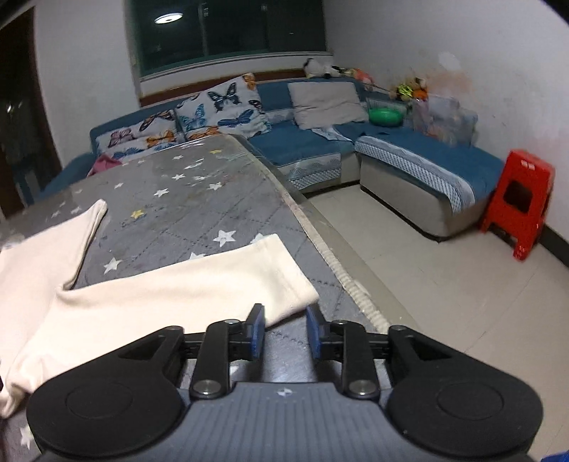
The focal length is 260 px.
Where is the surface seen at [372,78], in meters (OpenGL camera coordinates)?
(0.820, 1.580, -2.014)

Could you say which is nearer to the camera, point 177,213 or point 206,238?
point 206,238

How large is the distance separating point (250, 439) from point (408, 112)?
2066 mm

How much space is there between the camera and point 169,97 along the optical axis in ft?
5.655

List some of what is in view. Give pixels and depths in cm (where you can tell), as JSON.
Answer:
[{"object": "tiled floor", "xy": [445, 284], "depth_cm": 98.8}, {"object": "blue corner sofa", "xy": [409, 156], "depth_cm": 120.0}, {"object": "grey pillow", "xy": [325, 102], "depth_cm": 182.0}, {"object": "red plastic stool", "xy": [519, 205]}]

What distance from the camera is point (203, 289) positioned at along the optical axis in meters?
0.175

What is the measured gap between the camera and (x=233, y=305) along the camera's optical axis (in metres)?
0.164

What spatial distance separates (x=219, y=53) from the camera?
2081mm

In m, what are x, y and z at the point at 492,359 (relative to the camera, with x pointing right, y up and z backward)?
(0.756, -0.412, -0.673)

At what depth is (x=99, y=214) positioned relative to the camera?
31.2 centimetres

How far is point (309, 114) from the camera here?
1808mm

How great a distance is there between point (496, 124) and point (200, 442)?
191.7 cm

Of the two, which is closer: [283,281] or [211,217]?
[283,281]

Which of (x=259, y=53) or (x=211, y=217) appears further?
(x=259, y=53)

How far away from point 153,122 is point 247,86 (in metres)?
0.707

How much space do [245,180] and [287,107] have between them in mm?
1811

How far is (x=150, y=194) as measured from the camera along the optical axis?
360mm

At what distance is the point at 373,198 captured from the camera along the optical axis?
1.550 metres
